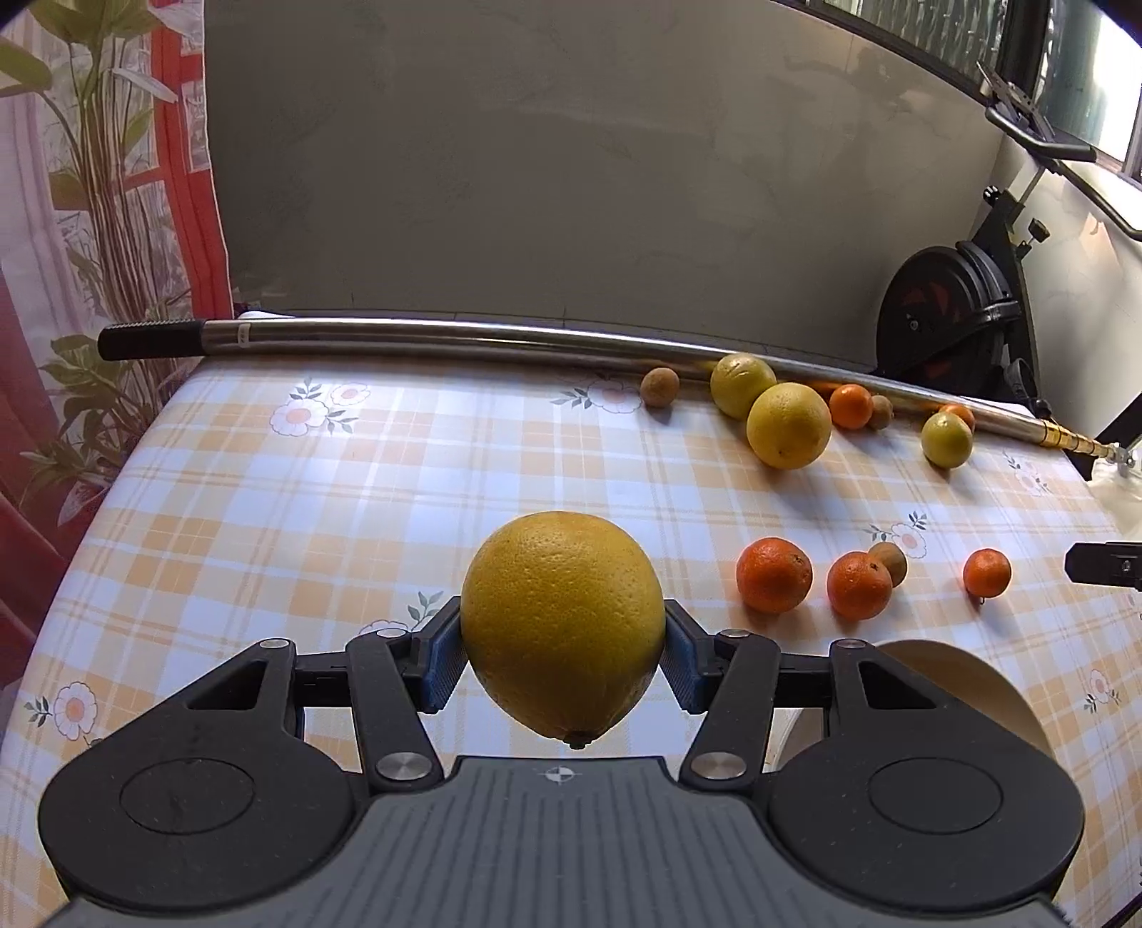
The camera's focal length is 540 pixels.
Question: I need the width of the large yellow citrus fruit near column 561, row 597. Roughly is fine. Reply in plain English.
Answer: 48 millimetres or so.

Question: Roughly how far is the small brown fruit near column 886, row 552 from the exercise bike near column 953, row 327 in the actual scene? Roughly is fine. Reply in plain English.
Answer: My estimate is 1104 millimetres.

